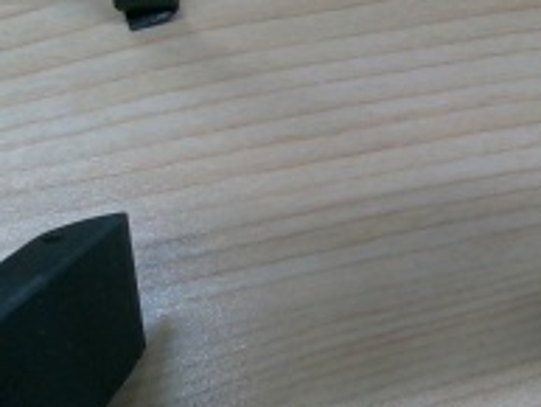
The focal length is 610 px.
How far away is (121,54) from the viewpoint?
16.4cm

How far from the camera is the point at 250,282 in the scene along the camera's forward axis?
134 millimetres

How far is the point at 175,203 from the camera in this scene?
0.467ft

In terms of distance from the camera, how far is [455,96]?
16.1cm

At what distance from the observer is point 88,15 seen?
170 millimetres

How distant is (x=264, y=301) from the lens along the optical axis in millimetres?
132

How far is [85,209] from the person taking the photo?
0.141 meters

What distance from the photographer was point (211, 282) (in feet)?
0.438
